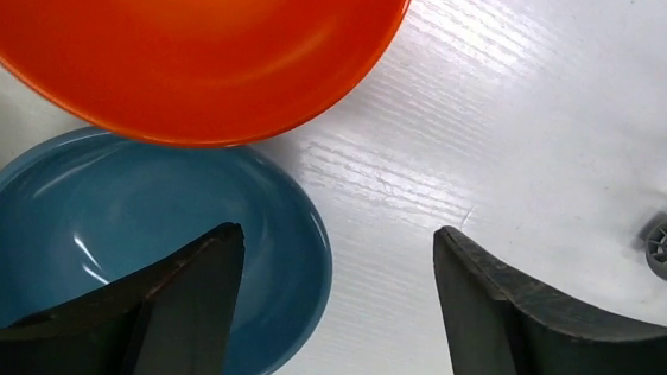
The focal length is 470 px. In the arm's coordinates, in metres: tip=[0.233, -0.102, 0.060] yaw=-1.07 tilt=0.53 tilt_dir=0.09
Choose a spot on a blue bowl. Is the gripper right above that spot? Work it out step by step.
Blue bowl: at (93, 205)
Where the gripper would land: (314, 173)
Error right in the picture ~ -0.087 m
Error up in the picture ~ -0.004 m
Picture right, in the arm's axes = (cos(yaw), sin(yaw)) = (cos(-1.07), sin(-1.07)) = (0.480, -0.877)
Picture up, in the arm's axes = (-sin(yaw), cos(yaw)) = (0.877, 0.480)
Move = error right * picture right + error up * picture up = -0.087 * (0.480, -0.877) + (-0.004) * (0.877, 0.480) = (-0.045, 0.074) m
New position = tip + move = (0.233, -0.102) + (-0.045, 0.074) = (0.188, -0.028) m
Length of the move = sqrt((-0.045)**2 + 0.074**2) = 0.087 m
Lined up (within 0.02 m)? 0.087 >= 0.02, so no
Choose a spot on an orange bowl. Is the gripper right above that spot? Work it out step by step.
Orange bowl: at (177, 17)
Where the gripper would land: (314, 173)
Error right in the picture ~ -0.042 m
Error up in the picture ~ 0.065 m
Picture right, in the arm's axes = (cos(yaw), sin(yaw)) = (cos(-1.07), sin(-1.07)) = (0.480, -0.877)
Picture up, in the arm's axes = (-sin(yaw), cos(yaw)) = (0.877, 0.480)
Move = error right * picture right + error up * picture up = -0.042 * (0.480, -0.877) + 0.065 * (0.877, 0.480) = (0.037, 0.068) m
New position = tip + move = (0.233, -0.102) + (0.037, 0.068) = (0.270, -0.034) m
Length of the move = sqrt(0.037**2 + 0.068**2) = 0.077 m
Lined up (within 0.02 m)? 0.077 >= 0.02, so no
